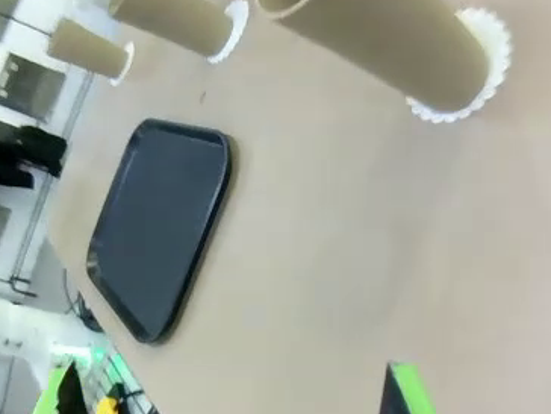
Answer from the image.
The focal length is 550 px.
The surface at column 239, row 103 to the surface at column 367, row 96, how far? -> Straight line: 208 mm.
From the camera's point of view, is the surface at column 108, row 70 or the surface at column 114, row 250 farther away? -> It would be the surface at column 108, row 70.
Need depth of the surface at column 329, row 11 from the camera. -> 290 mm or so.
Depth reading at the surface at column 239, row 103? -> Depth: 637 mm.
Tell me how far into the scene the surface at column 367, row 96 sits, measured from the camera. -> About 469 mm.
